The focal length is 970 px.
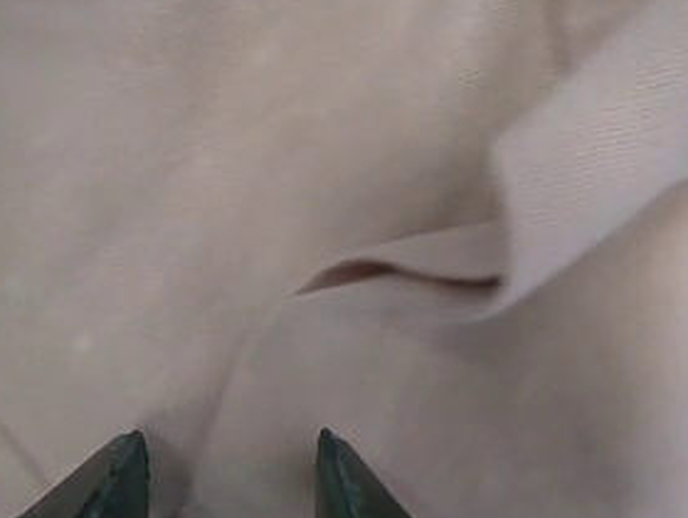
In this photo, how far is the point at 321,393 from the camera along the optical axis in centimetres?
15.1

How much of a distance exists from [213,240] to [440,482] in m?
0.053

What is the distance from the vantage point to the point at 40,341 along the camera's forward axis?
0.507ft

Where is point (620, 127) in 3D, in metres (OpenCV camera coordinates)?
(0.033, -0.016, 0.122)

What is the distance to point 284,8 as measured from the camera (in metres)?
0.156

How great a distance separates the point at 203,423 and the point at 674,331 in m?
0.074

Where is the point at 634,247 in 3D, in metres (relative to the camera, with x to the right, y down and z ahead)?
(0.044, -0.001, 0.151)

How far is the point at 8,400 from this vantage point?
15.6 cm

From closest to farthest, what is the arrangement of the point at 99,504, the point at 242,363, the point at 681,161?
the point at 99,504
the point at 681,161
the point at 242,363

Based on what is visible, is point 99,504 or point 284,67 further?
point 284,67

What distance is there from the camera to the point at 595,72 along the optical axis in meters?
0.124

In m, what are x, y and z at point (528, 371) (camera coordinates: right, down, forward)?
(0.029, 0.018, 0.155)

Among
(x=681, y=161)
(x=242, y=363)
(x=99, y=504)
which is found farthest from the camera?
(x=242, y=363)

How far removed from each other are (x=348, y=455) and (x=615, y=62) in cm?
6.1

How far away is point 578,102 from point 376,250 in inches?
1.32

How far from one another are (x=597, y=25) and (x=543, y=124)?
38mm

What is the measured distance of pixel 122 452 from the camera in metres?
0.134

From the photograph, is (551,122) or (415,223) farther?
(415,223)

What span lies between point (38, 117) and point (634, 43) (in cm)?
8.9

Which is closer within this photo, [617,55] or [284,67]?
[617,55]

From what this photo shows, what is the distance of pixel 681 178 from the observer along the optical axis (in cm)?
13.5

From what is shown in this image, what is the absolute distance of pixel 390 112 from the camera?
0.518 feet

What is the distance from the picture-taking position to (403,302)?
0.462ft
